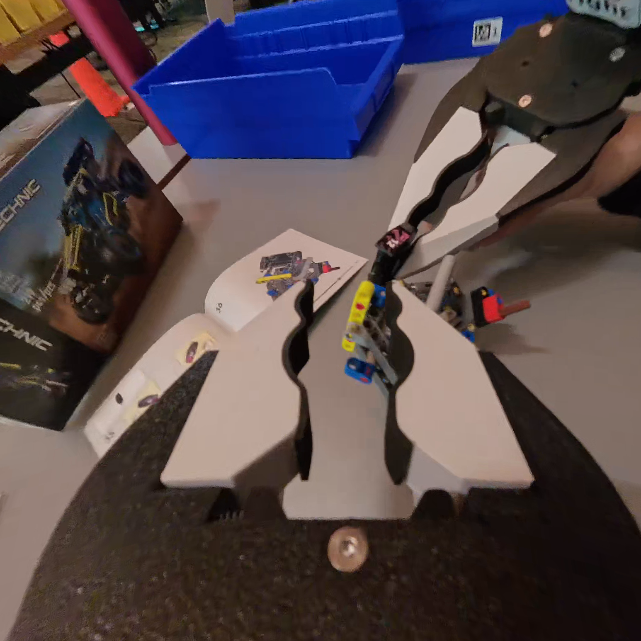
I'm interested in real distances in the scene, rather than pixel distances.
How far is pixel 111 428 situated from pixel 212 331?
0.352ft

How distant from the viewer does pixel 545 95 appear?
0.163 meters

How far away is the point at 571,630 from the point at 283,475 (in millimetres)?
51

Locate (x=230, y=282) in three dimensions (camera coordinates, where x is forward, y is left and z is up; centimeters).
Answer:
(31.3, 8.0, 3.4)

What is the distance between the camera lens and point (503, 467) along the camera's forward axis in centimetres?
6.2

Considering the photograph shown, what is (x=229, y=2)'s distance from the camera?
2741mm

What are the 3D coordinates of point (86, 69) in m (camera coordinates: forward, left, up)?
(2.792, 1.807, 1.964)

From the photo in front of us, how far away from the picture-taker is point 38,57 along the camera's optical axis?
1.549m

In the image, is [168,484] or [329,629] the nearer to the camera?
[329,629]

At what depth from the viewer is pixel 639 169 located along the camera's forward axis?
0.180 meters

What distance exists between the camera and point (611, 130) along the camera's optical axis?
149mm

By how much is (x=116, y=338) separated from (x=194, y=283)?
0.285ft

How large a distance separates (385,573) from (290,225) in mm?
352

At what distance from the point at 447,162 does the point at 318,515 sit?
0.226m

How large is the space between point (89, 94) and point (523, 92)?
377.6 cm

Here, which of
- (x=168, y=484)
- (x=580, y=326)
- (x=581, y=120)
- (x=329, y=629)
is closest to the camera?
(x=329, y=629)

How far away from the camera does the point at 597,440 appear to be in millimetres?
181

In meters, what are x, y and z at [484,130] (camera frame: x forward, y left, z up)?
(0.197, -0.102, 0.117)

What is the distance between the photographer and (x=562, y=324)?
22.2cm

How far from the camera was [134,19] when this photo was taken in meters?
1.650

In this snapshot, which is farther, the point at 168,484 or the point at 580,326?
the point at 580,326

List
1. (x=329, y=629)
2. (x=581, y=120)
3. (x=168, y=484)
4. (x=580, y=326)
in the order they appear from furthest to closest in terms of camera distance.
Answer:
1. (x=580, y=326)
2. (x=581, y=120)
3. (x=168, y=484)
4. (x=329, y=629)
